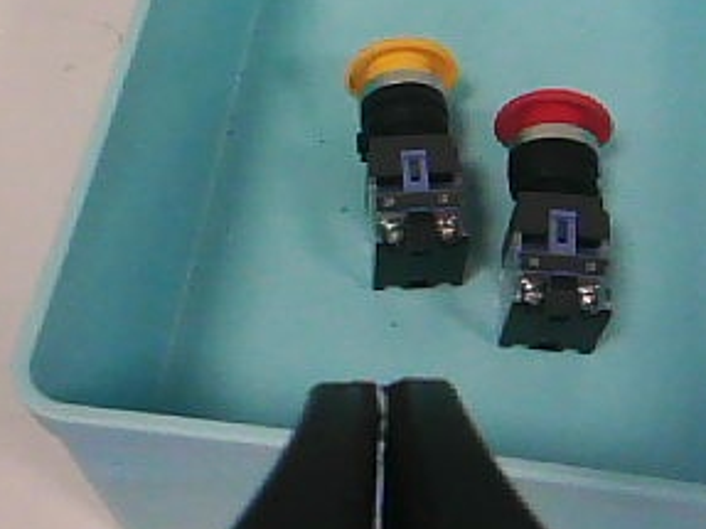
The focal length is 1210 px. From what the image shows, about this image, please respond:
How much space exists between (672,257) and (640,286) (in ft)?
0.054

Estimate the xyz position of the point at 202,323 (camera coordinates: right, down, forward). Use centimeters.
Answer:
(-4.7, 1.8, 37.9)

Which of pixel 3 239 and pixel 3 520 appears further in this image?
pixel 3 239

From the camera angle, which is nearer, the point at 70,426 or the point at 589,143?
the point at 70,426

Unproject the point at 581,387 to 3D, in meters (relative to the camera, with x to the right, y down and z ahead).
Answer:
(0.070, 0.037, 0.371)

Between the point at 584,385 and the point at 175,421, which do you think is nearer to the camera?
the point at 175,421

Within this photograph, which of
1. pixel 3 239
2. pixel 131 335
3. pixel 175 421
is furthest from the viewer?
pixel 3 239

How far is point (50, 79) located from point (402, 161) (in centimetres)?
15.1

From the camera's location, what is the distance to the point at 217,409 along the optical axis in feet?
1.193

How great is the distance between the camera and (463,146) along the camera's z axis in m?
0.423

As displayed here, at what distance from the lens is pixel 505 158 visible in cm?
41.9

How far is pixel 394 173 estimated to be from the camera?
0.369 metres

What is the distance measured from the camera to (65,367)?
0.937 feet

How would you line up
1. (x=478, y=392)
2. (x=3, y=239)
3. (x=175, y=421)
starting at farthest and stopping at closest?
(x=3, y=239), (x=478, y=392), (x=175, y=421)

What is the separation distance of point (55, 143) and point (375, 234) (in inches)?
5.16

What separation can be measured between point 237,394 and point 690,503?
0.154m

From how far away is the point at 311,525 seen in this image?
0.086 metres

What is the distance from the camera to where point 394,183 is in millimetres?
368

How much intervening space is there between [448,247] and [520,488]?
119mm

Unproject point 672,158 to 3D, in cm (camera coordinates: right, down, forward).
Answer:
(11.2, -3.7, 42.0)

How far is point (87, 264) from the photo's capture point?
0.294m

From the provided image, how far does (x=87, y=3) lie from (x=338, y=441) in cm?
39.8

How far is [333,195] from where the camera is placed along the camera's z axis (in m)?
0.409
